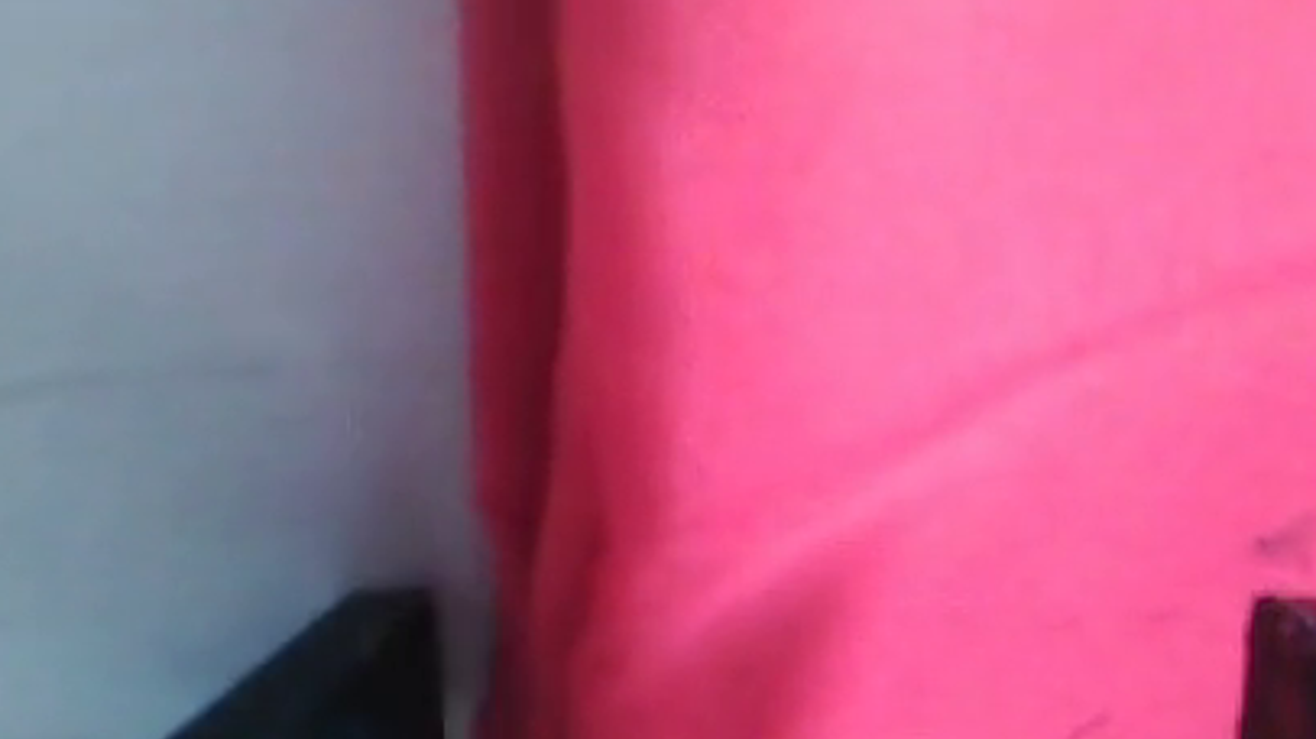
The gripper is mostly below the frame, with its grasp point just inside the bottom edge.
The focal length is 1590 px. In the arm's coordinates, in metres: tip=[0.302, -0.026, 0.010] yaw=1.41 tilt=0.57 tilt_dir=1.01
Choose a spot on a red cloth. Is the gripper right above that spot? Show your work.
Red cloth: pixel (1162, 160)
Where the gripper would land: (719, 536)
Offset right in the picture ≈ 0.048 m
Offset up in the picture ≈ 0.022 m
Picture right, in the arm's axes = (cos(yaw), sin(yaw)) = (cos(1.41), sin(1.41)) = (0.160, 0.987)
Picture up, in the arm's axes = (-sin(yaw), cos(yaw)) = (-0.987, 0.160)
Move = offset right × picture right + offset up × picture up = 0.048 × (0.160, 0.987) + 0.022 × (-0.987, 0.160) = (-0.014, 0.051) m
Goal = tip + move = (0.302, -0.026) + (-0.014, 0.051) = (0.288, 0.025) m
Distance to move = √((-0.014)² + 0.051²) = 0.053 m
Lined up (within 0.02 m)? 0.053 ≥ 0.02, so no
